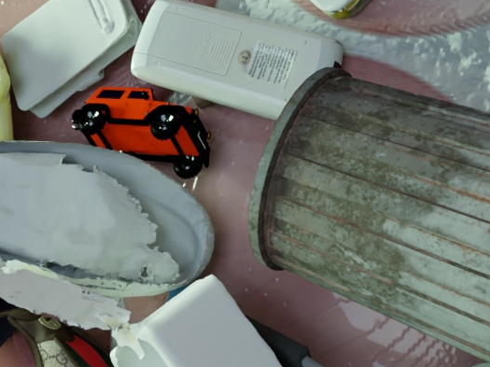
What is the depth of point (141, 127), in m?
0.566
